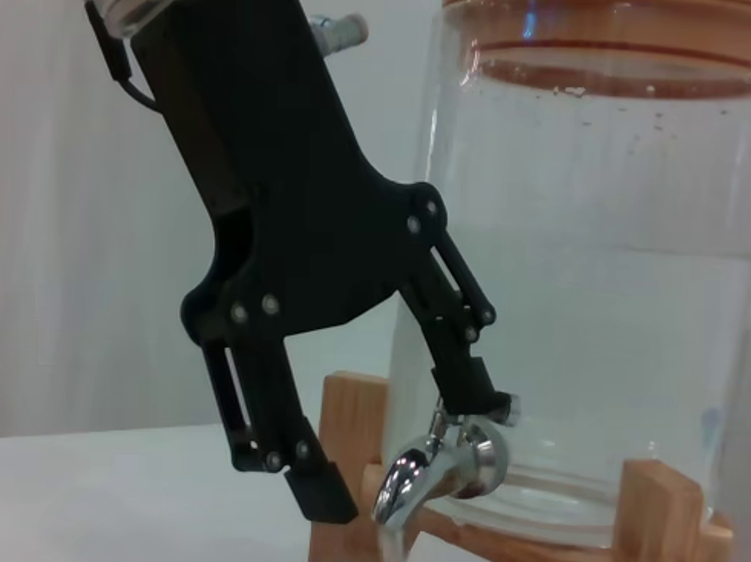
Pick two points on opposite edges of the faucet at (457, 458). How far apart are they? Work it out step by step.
True size ≈ 5.7 cm
Opposite edges: (399, 530), (490, 420)
Size in pixels = √((490 − 399)² + (530 − 420)²) = 143 px
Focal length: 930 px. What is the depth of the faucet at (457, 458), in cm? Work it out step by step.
Distance = focal length × true size ÷ size in pixels = 930 × 5.7 ÷ 143 = 37.1 cm
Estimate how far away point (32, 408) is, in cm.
129.8
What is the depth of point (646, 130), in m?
0.344
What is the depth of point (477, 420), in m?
0.355
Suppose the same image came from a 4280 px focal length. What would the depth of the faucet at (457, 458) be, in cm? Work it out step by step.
Distance = focal length × true size ÷ size in pixels = 4280 × 5.7 ÷ 143 = 170.6 cm
